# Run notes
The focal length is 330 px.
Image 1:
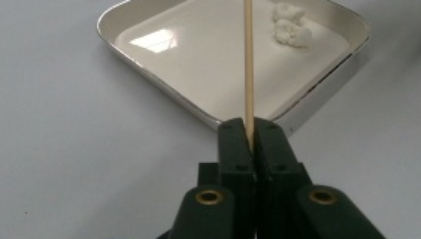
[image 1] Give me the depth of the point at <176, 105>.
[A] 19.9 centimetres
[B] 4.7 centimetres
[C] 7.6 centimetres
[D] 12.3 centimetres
A
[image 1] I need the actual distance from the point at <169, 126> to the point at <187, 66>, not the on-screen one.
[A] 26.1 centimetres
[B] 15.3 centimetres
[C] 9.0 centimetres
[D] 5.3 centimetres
D
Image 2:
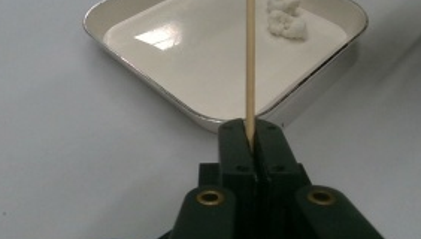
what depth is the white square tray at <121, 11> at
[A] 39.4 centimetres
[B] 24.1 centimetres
B
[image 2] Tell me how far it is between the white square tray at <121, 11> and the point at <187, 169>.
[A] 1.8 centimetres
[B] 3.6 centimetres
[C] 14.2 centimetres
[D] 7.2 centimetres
C
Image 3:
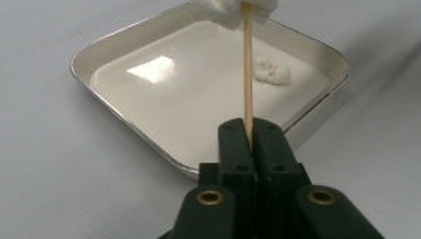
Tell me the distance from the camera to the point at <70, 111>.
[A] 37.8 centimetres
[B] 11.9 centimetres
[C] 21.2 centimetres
C
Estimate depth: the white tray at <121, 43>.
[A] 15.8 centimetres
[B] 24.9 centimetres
B
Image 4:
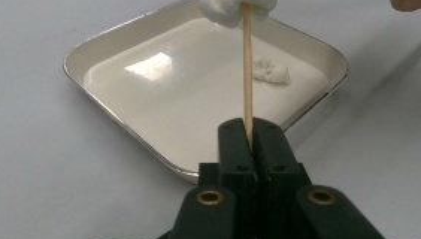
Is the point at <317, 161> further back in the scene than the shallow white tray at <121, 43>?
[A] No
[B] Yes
A
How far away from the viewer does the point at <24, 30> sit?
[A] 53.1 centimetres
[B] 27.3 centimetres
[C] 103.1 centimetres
B
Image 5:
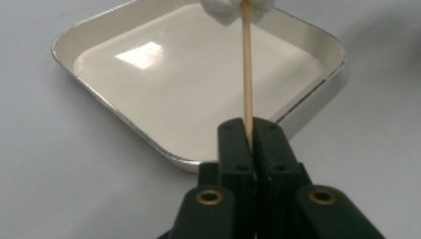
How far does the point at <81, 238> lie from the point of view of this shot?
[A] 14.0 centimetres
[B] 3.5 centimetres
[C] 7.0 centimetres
A
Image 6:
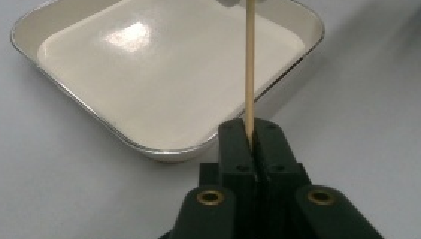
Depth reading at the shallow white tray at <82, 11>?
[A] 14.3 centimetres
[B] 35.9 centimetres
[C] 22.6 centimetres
C
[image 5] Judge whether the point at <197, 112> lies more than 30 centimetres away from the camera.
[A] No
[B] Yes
A
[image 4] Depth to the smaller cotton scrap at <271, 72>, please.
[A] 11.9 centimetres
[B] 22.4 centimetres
B
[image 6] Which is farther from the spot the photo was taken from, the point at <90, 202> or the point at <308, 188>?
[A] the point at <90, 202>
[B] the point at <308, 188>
A
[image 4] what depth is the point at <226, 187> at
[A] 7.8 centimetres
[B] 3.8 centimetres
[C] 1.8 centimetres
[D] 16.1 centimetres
A
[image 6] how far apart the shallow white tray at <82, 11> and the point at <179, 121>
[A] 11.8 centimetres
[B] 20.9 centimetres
A
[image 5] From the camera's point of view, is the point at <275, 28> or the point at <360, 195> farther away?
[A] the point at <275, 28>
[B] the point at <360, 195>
A
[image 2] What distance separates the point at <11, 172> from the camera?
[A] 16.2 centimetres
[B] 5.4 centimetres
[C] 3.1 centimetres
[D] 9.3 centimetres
A
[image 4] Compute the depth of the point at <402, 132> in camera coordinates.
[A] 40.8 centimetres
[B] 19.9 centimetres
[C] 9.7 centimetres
B
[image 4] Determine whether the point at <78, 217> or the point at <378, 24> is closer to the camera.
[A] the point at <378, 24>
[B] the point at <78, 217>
B
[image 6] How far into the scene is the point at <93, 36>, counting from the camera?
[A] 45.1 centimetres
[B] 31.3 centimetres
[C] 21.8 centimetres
C
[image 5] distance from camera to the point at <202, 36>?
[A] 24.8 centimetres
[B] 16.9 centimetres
A
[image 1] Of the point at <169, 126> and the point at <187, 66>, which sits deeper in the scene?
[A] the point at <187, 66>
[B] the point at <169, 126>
A
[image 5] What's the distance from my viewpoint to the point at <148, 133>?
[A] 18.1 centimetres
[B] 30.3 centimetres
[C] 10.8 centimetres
A
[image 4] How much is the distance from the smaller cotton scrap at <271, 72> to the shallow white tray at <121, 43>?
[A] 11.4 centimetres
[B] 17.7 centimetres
A
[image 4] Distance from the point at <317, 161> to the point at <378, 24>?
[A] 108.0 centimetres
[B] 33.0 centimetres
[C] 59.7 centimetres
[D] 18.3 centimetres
D
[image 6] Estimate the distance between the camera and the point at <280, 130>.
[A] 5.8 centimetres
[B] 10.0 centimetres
B
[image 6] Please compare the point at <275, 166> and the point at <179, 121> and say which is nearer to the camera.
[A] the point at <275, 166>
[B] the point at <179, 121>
A
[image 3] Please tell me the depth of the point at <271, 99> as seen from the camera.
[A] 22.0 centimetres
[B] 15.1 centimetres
A
